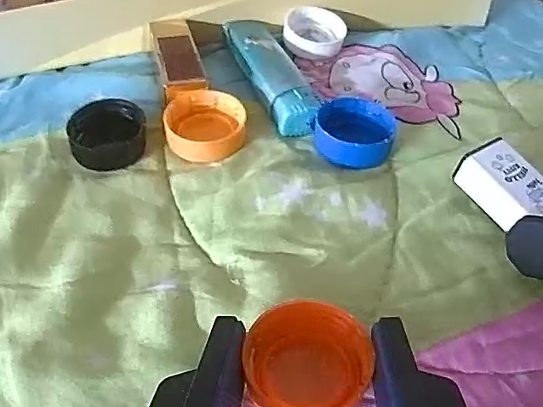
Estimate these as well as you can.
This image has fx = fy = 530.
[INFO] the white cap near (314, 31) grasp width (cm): 3.2
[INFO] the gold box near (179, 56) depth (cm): 21.1
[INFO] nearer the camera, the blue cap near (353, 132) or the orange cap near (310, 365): orange cap
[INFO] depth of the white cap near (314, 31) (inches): 10.3
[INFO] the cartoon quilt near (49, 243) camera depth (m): 0.151
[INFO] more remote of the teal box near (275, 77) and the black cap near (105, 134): teal box
